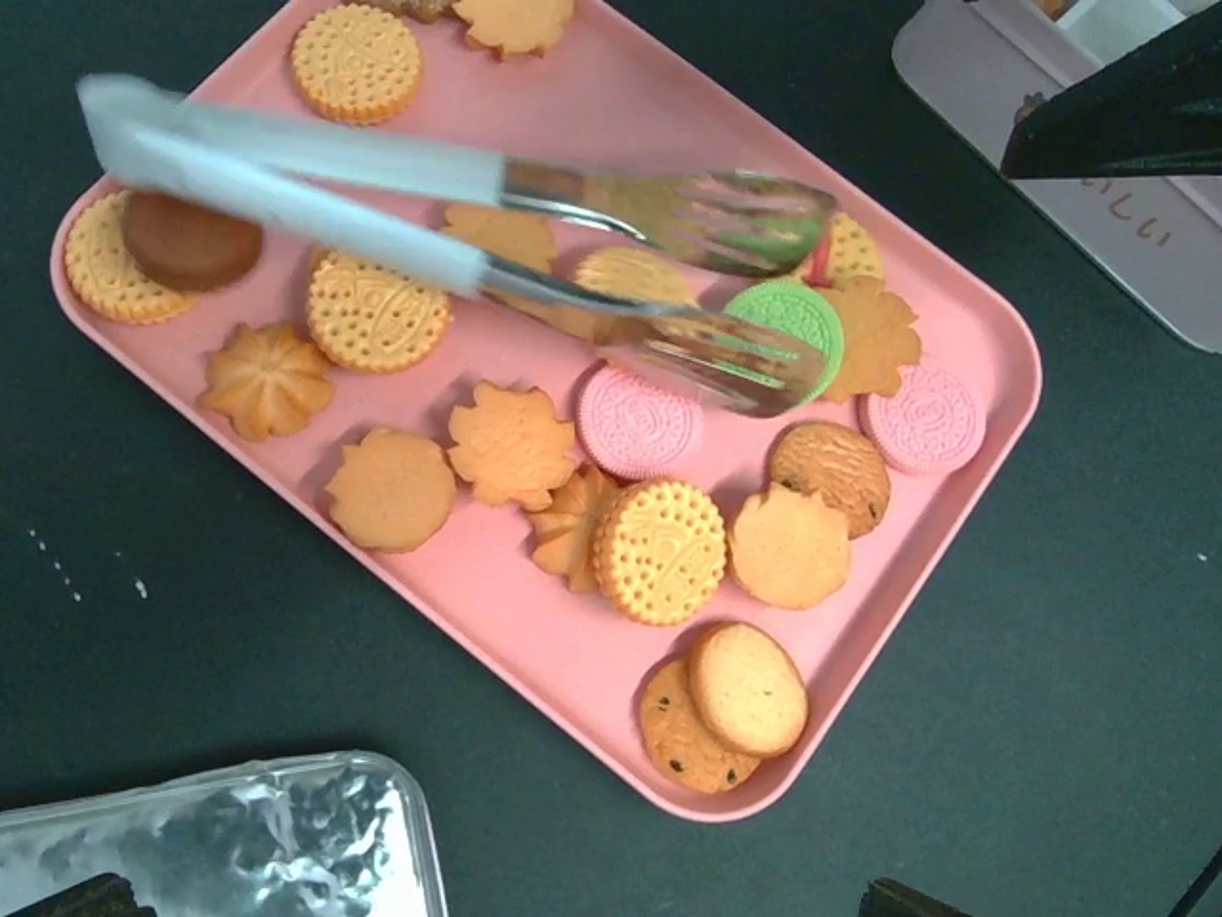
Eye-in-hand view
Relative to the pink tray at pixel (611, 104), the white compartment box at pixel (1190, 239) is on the right in the image.
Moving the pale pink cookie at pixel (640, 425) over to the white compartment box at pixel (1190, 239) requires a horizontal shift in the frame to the right.
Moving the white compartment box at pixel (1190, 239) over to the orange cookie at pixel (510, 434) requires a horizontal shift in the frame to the left.
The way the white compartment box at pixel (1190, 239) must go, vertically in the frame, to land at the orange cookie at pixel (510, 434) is down.
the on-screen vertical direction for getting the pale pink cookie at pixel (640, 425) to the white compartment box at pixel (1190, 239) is up
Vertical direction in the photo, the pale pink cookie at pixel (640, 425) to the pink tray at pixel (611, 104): up.
